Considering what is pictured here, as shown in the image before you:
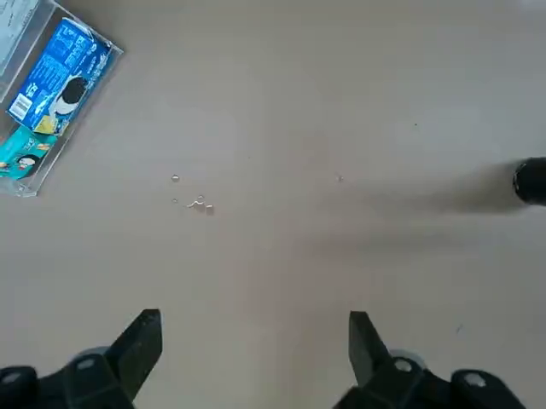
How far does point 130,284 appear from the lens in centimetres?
62.6

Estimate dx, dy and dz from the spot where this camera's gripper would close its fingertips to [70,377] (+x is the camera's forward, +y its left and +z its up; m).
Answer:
(-0.064, 0.049, 0.003)

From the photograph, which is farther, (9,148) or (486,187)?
(486,187)

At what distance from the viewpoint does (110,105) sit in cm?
58.2

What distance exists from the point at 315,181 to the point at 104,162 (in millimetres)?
382

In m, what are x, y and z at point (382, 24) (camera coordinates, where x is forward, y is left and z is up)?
(0.558, -0.184, 0.315)

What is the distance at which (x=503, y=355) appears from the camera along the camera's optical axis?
63.5 cm

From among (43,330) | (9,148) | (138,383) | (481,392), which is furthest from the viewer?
(43,330)

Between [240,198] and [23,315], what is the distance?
48.2 cm

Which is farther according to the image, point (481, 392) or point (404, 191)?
point (404, 191)

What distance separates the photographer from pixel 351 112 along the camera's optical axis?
22.81 inches

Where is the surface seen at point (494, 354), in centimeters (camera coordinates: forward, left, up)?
(63.5, -42.5, -28.2)

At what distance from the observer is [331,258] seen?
2.018 ft

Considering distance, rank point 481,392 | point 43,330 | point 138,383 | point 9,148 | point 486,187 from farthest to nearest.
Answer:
1. point 43,330
2. point 486,187
3. point 9,148
4. point 138,383
5. point 481,392

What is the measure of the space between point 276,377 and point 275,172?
40.2 cm

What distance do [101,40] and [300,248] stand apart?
0.49 m

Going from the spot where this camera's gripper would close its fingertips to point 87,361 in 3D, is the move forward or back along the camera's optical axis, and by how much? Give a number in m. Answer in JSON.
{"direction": "back", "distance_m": 0.057}

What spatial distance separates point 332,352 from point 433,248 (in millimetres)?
277

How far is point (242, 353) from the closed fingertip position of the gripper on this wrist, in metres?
0.54

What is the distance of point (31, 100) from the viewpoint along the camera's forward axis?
515 mm

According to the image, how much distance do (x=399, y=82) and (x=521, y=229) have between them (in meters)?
0.35

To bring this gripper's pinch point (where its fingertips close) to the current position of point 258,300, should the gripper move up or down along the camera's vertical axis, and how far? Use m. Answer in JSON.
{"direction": "down", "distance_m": 0.122}

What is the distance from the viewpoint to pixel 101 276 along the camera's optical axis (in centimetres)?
62.4

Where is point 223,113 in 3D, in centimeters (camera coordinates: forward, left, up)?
(58.3, 8.9, 16.9)

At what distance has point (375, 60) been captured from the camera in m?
0.57

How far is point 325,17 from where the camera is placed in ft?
1.83

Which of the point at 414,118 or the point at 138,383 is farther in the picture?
the point at 414,118
